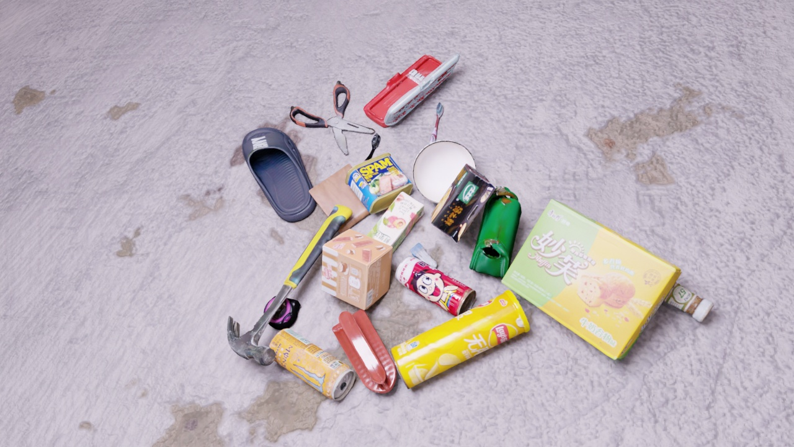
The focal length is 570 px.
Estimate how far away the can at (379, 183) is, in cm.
107.2
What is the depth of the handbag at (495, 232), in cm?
94.7
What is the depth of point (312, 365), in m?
0.903
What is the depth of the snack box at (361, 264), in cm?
97.1
